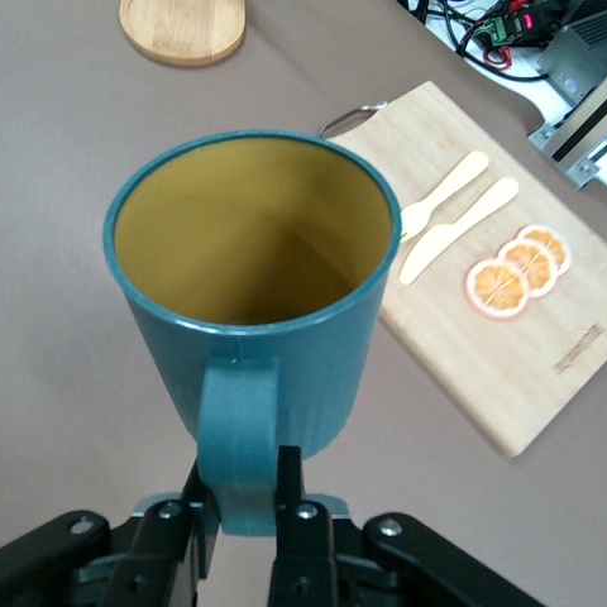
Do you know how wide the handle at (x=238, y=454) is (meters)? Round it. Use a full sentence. The physical width of the handle at (x=238, y=454) comes out to 0.02 m.
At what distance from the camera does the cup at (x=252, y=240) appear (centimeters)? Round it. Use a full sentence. The distance from the camera to the cup at (x=252, y=240) is 19 cm.
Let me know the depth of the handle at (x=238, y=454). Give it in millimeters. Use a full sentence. Looking through the camera, the handle at (x=238, y=454) is about 109 mm away.
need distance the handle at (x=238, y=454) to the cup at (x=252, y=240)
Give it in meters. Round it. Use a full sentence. The real-world distance between the handle at (x=238, y=454) and the cup at (x=252, y=240) is approximately 0.10 m.
